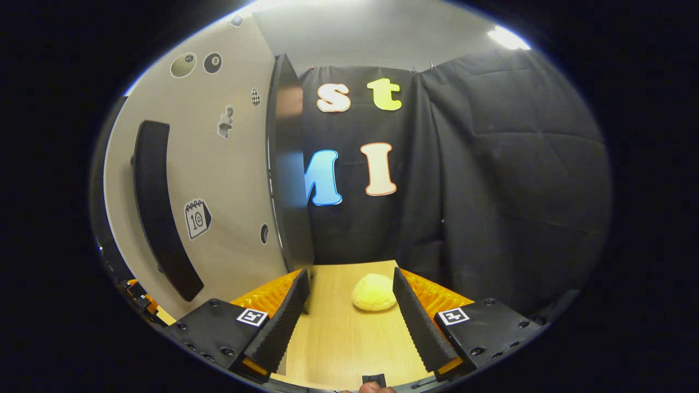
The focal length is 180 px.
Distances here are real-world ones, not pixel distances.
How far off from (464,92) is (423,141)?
0.393 m

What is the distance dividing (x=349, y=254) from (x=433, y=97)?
1068mm

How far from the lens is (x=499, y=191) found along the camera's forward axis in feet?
1.663

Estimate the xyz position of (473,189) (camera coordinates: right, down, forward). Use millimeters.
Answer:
(531, -55, 619)

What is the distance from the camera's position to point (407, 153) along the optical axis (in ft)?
2.679

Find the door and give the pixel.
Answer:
(218, 174)

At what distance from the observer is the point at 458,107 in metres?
0.606

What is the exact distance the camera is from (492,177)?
53.0 centimetres

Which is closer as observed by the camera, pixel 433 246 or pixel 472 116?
pixel 472 116

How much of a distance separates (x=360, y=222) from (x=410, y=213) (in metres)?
0.266

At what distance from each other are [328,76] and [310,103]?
0.811 feet

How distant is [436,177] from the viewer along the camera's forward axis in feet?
2.545

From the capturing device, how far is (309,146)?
0.747m

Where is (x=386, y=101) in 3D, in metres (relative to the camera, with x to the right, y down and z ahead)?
(0.194, -0.597, 0.775)

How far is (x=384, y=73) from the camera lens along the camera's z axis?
757 millimetres

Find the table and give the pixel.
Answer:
(338, 338)

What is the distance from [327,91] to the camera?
0.734 meters
